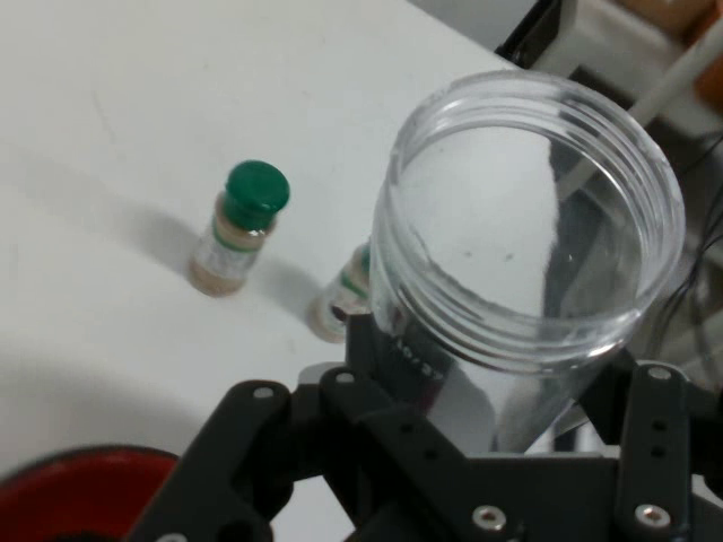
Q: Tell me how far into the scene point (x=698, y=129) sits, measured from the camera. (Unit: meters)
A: 1.169 m
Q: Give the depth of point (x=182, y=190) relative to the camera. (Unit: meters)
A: 0.484 m
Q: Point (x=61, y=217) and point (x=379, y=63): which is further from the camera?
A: point (x=379, y=63)
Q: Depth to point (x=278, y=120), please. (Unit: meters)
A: 0.563 m
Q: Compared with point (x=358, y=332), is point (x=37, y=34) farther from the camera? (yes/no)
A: yes
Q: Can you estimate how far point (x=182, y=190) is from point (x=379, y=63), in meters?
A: 0.272 m
